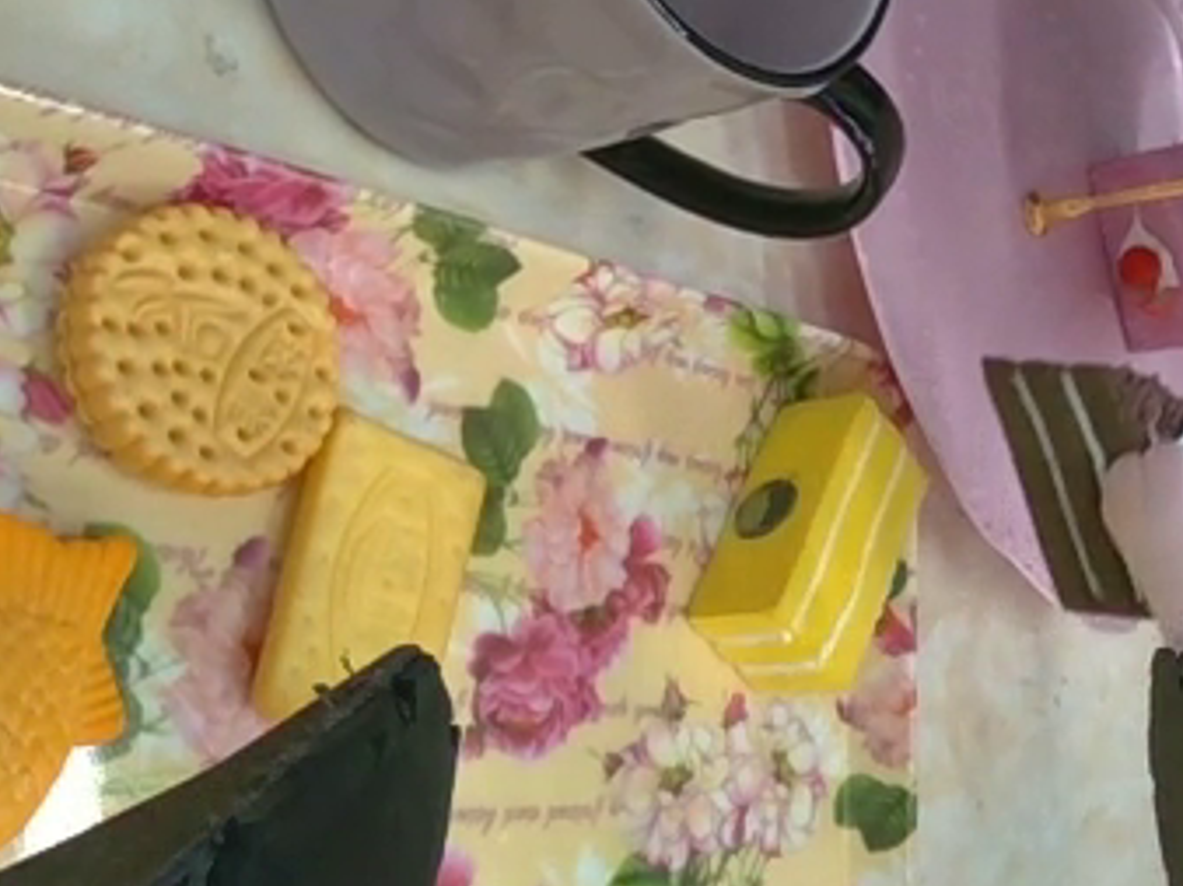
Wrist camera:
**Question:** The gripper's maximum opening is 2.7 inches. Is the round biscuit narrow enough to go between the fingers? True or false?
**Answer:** True.

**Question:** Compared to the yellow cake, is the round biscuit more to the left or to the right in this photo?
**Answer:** Left.

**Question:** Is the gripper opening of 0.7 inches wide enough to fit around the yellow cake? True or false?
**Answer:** False.

